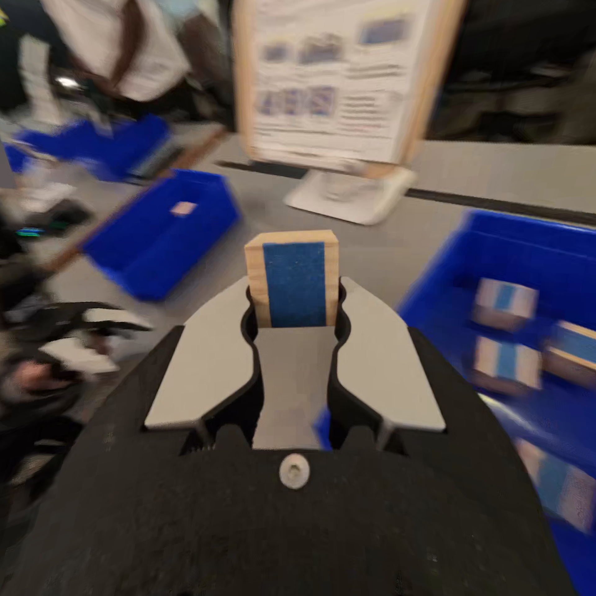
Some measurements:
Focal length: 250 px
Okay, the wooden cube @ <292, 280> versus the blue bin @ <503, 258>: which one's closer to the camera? The wooden cube
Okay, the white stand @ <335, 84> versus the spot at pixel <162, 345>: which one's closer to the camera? The spot at pixel <162, 345>
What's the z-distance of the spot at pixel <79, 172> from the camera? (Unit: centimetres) 118.1 centimetres
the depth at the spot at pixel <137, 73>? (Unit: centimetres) 101.3 centimetres
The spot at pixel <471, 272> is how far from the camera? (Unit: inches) 12.8 inches
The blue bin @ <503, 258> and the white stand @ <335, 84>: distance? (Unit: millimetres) 305 millimetres
